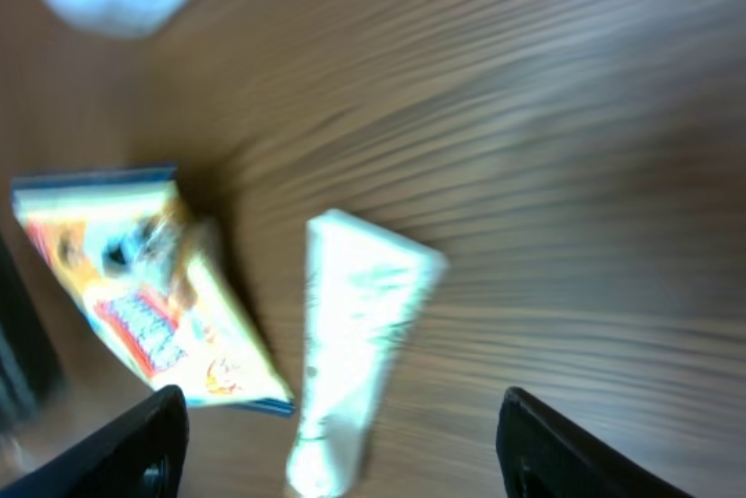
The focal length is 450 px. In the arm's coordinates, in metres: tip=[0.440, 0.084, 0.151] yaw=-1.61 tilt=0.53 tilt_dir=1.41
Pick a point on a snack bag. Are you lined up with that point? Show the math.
Snack bag: at (125, 246)
Spot straight below the gripper: (503, 220)
Gap right in the picture ≈ -0.204 m
Gap up in the picture ≈ -0.031 m
Picture right, in the arm's axes = (cos(yaw), sin(yaw)) = (cos(-1.61), sin(-1.61)) = (-0.039, -0.999)
Picture up, in the arm's axes = (-sin(yaw), cos(yaw)) = (0.999, -0.039)
Move = gap right × picture right + gap up × picture up = -0.204 × (-0.039, -0.999) + (-0.031) × (0.999, -0.039) = (-0.023, 0.205) m
Target = tip + move = (0.440, 0.084) + (-0.023, 0.205) = (0.417, 0.289) m
Distance to move = √((-0.023)² + 0.205²) = 0.206 m
Lined up (within 0.02 m)? 0.206 ≥ 0.02, so no
